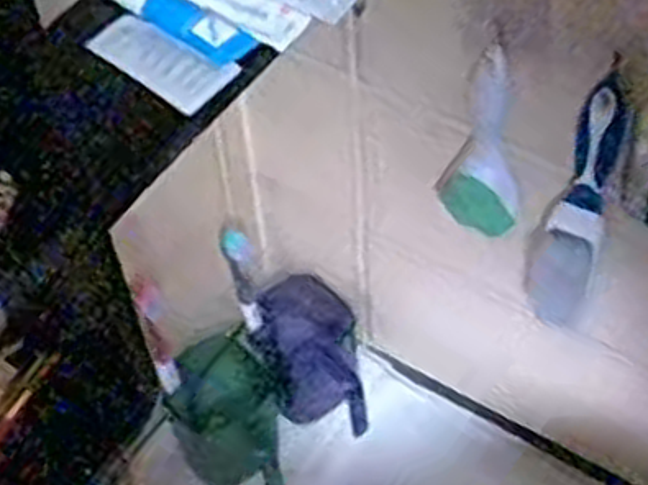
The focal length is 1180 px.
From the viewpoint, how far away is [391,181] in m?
0.816

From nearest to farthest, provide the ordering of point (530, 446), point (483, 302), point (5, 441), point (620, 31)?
point (620, 31)
point (5, 441)
point (483, 302)
point (530, 446)

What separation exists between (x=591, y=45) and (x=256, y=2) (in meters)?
0.174

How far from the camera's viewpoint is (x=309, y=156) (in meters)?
0.853

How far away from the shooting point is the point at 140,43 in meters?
0.598

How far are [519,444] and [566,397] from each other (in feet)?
0.288

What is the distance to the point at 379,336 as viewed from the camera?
96.1 centimetres

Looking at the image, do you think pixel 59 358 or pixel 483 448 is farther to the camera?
pixel 483 448

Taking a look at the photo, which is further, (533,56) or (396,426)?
(396,426)

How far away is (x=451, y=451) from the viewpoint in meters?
0.956

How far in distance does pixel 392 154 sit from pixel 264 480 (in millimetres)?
284

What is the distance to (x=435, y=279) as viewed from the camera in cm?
86.5

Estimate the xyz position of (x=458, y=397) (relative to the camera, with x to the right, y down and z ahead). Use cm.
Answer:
(11.0, 12.6, 95.6)

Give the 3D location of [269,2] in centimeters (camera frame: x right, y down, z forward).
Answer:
(-2.8, -12.4, 60.7)

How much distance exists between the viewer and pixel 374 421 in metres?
0.975

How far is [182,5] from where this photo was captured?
60.8cm

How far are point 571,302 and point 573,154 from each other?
0.363ft

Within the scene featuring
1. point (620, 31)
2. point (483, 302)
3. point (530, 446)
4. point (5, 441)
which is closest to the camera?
point (620, 31)

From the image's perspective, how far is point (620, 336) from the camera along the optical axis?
734mm

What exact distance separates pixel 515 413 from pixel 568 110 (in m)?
0.356

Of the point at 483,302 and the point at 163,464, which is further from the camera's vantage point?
the point at 163,464

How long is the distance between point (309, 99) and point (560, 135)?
208mm

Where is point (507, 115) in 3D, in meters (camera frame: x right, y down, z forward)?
(0.105, -0.072, 0.669)
